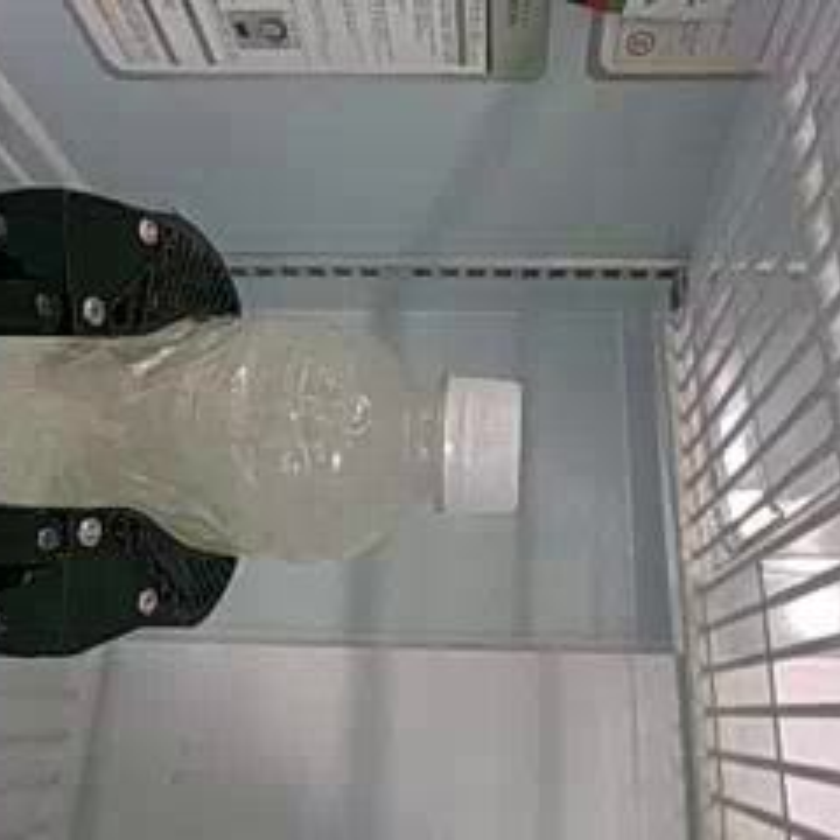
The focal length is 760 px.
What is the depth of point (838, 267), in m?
0.214
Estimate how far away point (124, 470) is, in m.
0.143
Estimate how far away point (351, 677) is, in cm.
34.7
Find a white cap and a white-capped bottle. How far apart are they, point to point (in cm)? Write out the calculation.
White cap: pixel (481, 442), depth ~ 16.4 cm
White-capped bottle: pixel (306, 435), depth ~ 15.1 cm
Gap across the image ~ 3.5 cm
Depth gap = 16.4 - 15.1 = 1.3 cm
Distance = sqrt(gap across the image**2 + depth gap**2) = sqrt(3.5**2 + 1.3**2) = 3.7 cm
